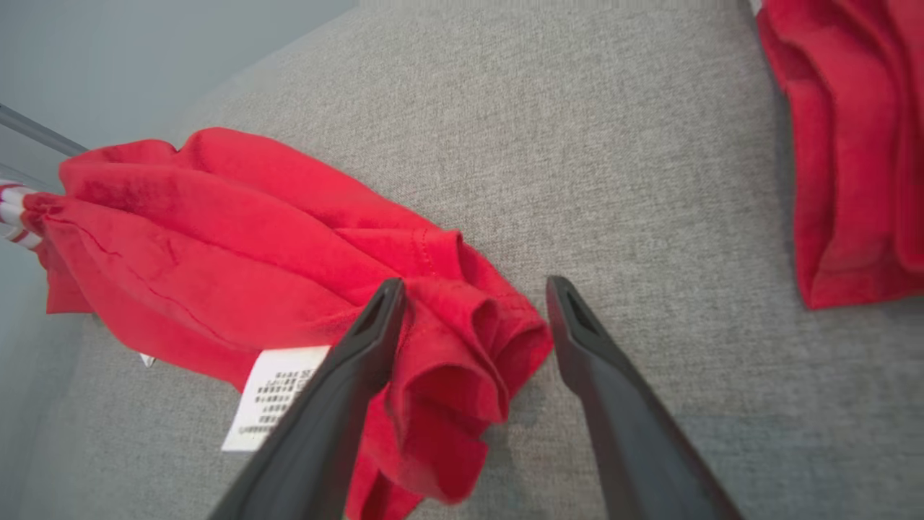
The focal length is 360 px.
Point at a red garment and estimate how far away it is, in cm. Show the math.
Location: (226, 248)
Edge pixels: (224, 379), (359, 183)
Span in the image = √((359 - 224)² + (379 - 183)²) = 238 px
Physical span ≈ 10.6 cm
Distance from the camera = focal length · physical span / span in the image = 360 · 10.6 / 238 = 16.0 cm
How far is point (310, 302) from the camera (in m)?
0.131
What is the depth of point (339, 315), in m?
0.126
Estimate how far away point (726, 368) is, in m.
0.094
